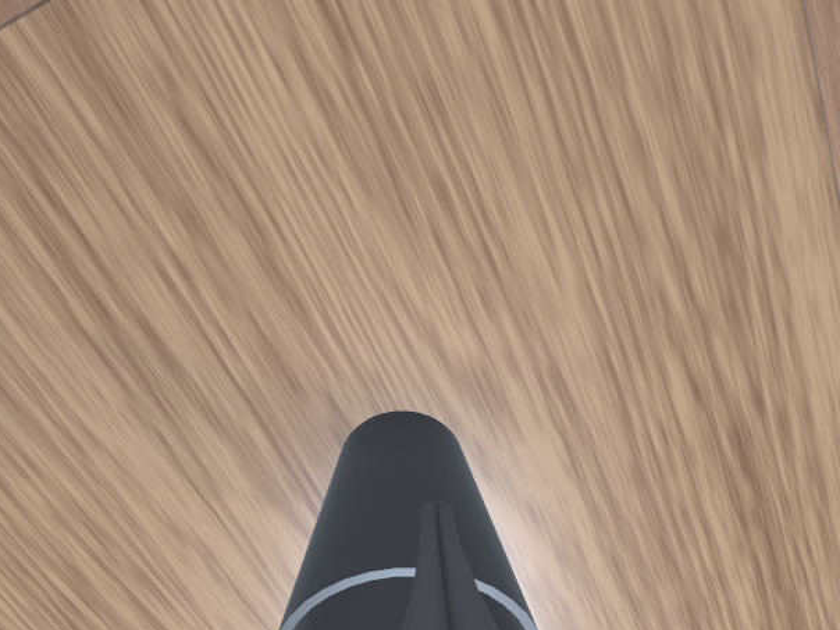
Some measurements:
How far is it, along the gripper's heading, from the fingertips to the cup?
About 3.5 cm.
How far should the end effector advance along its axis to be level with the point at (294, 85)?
Roughly 12.7 cm.
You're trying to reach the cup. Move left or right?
Going by the photo, left.
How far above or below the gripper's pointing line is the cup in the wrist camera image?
It's 3.7 cm down.
